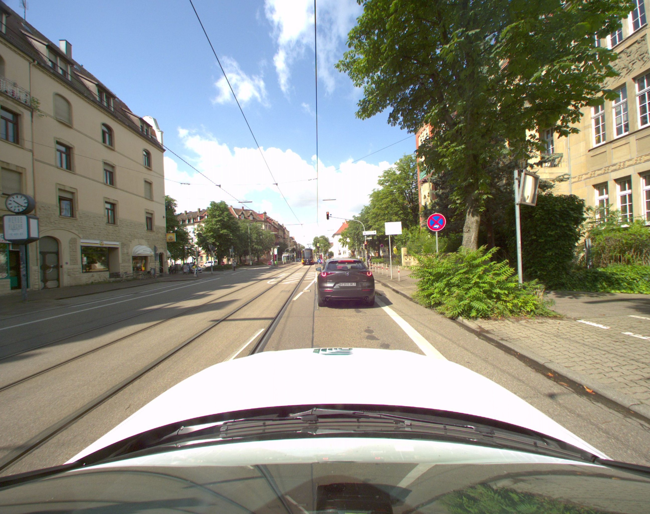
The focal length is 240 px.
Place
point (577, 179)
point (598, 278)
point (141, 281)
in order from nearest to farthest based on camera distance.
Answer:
point (598, 278) → point (577, 179) → point (141, 281)

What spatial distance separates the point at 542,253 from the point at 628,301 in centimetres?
244

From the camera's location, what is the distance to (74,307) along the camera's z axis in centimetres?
1091

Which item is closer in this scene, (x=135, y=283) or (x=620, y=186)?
(x=620, y=186)

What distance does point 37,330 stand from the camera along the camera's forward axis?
632 centimetres

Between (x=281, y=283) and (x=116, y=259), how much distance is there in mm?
18345

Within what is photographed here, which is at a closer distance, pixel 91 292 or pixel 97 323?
pixel 97 323

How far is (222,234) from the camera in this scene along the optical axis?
4530cm

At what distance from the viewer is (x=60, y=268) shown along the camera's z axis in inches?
686

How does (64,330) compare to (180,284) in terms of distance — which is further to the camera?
(180,284)

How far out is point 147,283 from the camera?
20.3 metres

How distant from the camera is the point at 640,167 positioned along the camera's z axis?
33.6ft

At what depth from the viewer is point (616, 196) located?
11239mm

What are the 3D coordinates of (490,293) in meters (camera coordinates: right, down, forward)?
(3.90, 0.90, 5.88)

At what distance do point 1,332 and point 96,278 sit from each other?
17.1 metres

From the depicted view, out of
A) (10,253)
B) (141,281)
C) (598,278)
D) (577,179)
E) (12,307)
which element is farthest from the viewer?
(141,281)

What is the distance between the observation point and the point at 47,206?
16.7 metres

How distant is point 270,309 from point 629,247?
14.2m

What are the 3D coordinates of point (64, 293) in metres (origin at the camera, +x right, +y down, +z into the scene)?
(-16.13, 2.25, 14.78)

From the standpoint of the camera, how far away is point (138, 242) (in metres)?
25.0

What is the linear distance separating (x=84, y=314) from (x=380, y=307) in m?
10.2

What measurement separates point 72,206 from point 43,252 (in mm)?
4061

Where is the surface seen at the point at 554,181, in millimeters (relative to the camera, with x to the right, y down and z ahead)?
(10753, -3482, 11640)
